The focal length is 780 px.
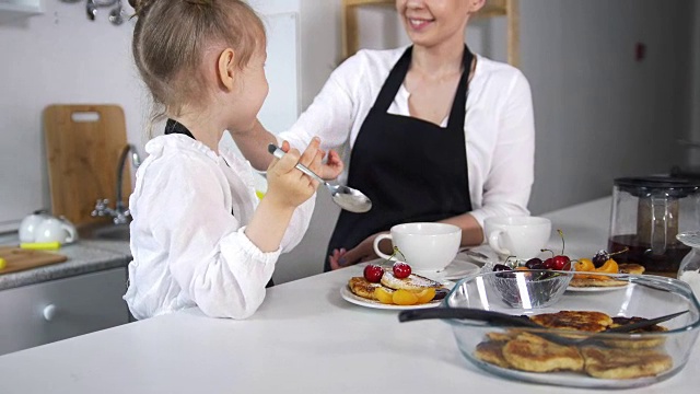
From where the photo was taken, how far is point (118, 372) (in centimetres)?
79

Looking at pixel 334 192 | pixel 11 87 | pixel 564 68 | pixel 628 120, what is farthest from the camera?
pixel 628 120

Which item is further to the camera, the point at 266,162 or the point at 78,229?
the point at 78,229

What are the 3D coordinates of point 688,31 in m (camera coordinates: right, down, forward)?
(2.15, -1.05, 4.94)

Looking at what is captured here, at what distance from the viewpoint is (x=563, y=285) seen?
0.97 metres

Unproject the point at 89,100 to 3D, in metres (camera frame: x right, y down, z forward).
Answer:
(-0.81, -0.30, 2.41)

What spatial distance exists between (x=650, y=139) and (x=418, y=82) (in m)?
3.35

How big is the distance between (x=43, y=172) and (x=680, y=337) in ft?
6.67

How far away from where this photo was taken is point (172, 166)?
3.44 ft

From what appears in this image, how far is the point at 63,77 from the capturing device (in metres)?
2.35

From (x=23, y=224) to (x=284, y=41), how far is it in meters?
0.91

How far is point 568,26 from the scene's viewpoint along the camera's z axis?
3775 mm

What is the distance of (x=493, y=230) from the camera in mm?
1252

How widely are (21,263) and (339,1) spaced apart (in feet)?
3.96

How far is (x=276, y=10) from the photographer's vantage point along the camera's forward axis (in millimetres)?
2346

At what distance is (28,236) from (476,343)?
5.54 ft

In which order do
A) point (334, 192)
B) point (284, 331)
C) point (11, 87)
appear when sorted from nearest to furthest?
point (284, 331) < point (334, 192) < point (11, 87)

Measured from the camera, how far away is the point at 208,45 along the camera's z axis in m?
1.14

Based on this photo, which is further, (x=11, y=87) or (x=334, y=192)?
(x=11, y=87)

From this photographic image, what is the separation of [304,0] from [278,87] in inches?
10.4

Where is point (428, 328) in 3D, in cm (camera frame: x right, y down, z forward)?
(9, 16, 93)

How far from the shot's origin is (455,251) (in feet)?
3.91

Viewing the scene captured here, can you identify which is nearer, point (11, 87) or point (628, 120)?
point (11, 87)
